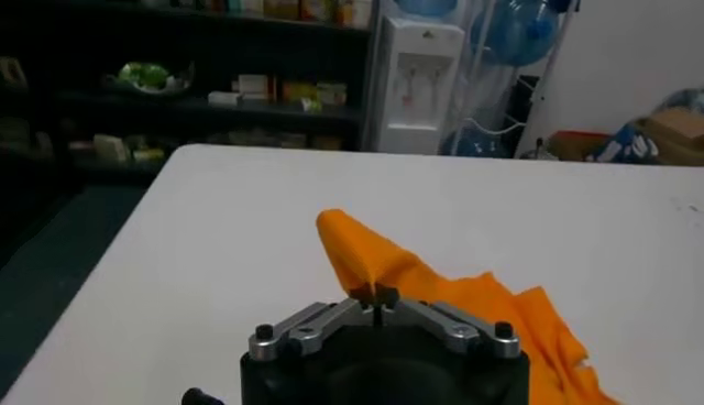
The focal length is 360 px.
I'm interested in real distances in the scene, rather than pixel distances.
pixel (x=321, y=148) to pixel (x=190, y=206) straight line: 150.5 cm.
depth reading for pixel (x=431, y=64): 149.4 cm.
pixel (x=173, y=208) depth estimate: 46.7 cm.
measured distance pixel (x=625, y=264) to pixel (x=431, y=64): 123.1 cm.
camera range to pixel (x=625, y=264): 45.9 cm.
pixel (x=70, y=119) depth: 183.2 cm.
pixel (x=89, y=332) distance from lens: 31.4 cm.
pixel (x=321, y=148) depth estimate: 194.5 cm.
